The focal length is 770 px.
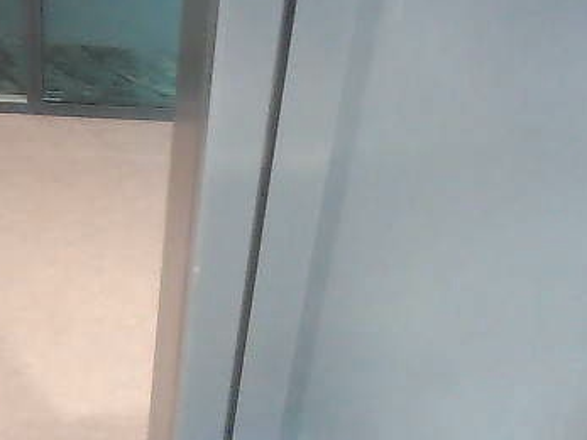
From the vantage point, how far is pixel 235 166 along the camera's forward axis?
0.997 ft

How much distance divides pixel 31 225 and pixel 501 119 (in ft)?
6.342

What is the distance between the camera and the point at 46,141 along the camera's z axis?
2.630 metres

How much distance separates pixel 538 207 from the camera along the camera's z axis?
367 millimetres

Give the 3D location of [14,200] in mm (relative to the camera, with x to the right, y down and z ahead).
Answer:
(-820, -58, 2206)

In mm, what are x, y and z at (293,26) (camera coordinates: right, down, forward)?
(0, -71, 285)

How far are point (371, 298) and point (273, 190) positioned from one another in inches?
3.27

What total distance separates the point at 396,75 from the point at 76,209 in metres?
2.034

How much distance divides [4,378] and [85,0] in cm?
174.4

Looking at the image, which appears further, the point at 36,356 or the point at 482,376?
the point at 36,356

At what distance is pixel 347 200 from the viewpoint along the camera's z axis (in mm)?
334

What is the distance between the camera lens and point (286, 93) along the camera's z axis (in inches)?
11.66

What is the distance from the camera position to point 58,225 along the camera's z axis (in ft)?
6.946

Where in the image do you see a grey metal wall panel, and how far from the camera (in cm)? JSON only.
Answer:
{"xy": [488, 254], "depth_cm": 37.1}

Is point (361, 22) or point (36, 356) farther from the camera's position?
point (36, 356)

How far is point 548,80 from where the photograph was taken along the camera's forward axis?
337 millimetres

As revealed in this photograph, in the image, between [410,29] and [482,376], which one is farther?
[482,376]

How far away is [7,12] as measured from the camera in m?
2.777
